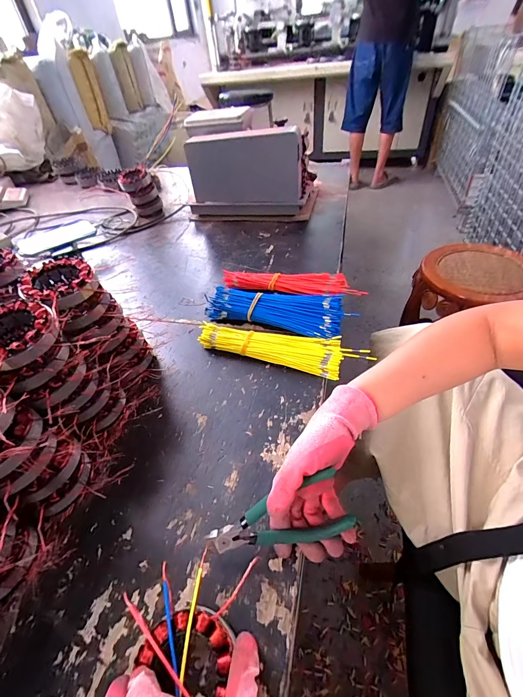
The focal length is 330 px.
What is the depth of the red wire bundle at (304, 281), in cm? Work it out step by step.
Endpoints: (223, 281), (348, 284)
True size: about 25.3 cm
Apparent size = sqrt((348 - 223)^2 + (284 - 281)^2) = 125 px
Distance from the camera = focal length * true size / apparent size = 330 * 25.3 / 125 = 66.8 cm
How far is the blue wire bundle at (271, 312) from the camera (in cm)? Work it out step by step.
Endpoints: (206, 302), (357, 314)
True size: about 27.7 cm
Apparent size = sqrt((357 - 206)^2 + (314 - 302)^2) = 151 px
Distance from the camera = focal length * true size / apparent size = 330 * 27.7 / 151 = 60.5 cm
